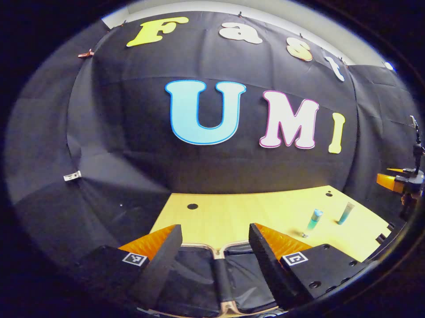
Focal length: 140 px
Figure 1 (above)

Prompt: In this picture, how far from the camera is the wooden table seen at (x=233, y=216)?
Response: Estimated at 0.568 meters.

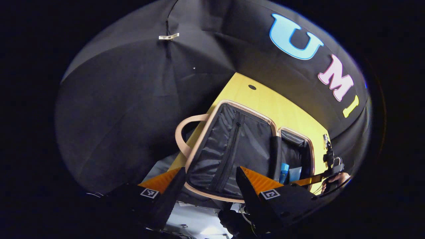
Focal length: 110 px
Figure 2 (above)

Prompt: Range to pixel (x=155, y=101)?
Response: It's about 0.462 meters away.

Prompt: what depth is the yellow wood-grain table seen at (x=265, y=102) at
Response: Close to 0.538 meters.

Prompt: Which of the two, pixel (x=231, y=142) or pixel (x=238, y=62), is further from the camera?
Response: Probably pixel (x=238, y=62).

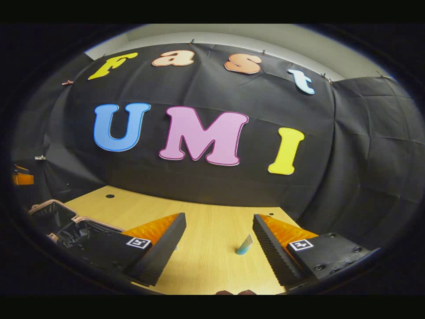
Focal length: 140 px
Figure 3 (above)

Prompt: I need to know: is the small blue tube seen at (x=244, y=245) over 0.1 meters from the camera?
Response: Yes

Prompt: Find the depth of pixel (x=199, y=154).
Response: I'd estimate 0.619 meters.

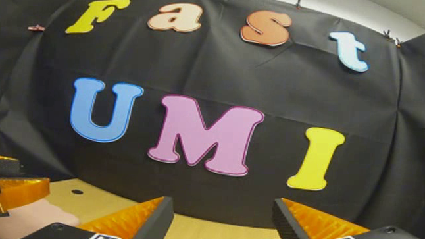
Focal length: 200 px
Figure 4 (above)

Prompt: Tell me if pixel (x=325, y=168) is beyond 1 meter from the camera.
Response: No

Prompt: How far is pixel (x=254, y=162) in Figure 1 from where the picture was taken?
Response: It's 0.672 meters away.

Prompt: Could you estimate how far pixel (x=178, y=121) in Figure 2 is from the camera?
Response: Pixel (x=178, y=121) in Figure 2 sits about 0.664 meters away.

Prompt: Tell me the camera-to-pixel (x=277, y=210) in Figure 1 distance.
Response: 0.599 meters or so.

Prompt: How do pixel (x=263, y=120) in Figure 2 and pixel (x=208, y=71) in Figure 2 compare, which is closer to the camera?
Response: Looks like pixel (x=263, y=120) in Figure 2.

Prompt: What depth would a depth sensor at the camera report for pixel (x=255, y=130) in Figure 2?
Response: Estimated at 0.318 meters.

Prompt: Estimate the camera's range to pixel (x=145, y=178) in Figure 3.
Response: Somewhere near 0.640 meters.

